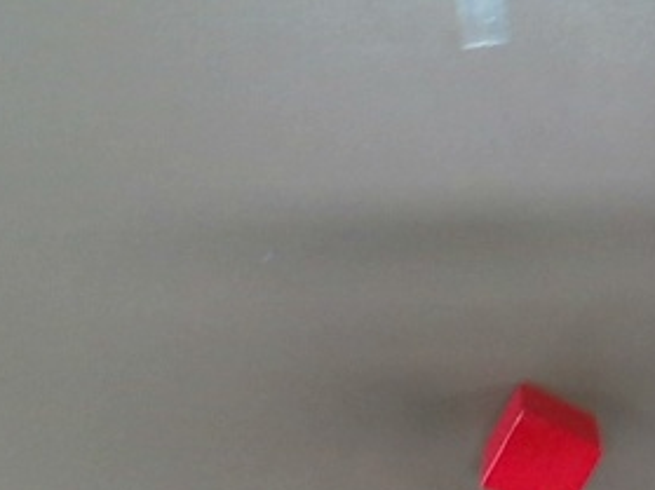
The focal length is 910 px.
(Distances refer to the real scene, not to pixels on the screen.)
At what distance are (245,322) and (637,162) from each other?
0.767ft

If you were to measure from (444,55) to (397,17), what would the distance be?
0.099 feet

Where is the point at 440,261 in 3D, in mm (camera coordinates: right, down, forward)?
(62, 9, 497)

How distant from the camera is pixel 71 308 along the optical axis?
54.5cm

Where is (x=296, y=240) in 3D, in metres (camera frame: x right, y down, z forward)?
(-0.015, -0.002, 0.511)

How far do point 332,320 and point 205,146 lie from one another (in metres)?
0.115

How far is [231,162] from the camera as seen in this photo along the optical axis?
1.669 feet

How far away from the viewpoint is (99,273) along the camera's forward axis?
0.537 metres

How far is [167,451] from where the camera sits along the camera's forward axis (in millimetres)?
553

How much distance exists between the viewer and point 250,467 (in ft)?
1.788

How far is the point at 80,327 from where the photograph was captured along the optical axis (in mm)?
547

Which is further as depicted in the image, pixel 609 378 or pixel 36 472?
pixel 36 472

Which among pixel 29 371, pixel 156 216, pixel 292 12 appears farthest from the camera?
pixel 29 371

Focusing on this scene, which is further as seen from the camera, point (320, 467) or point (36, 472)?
point (36, 472)

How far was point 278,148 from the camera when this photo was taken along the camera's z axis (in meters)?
0.502

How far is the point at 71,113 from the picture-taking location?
52.0 cm

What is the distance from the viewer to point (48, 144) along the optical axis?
1.727 feet

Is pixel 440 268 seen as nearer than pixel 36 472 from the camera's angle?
Yes

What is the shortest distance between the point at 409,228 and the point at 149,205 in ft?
0.467

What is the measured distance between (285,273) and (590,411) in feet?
0.619

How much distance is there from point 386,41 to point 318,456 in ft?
0.781

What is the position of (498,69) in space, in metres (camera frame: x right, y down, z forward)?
(0.089, -0.091, 0.470)

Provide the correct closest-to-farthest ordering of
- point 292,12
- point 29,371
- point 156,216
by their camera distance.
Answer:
point 292,12, point 156,216, point 29,371
